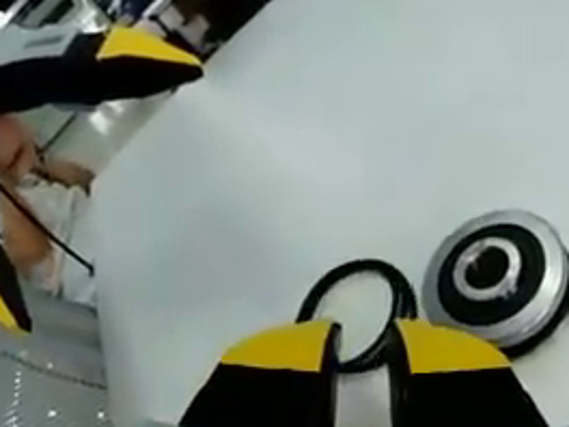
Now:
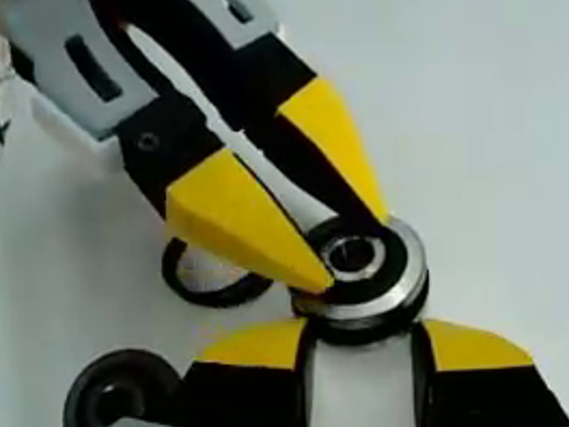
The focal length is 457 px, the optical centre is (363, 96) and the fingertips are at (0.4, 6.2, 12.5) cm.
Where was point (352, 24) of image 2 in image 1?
[357, 42]
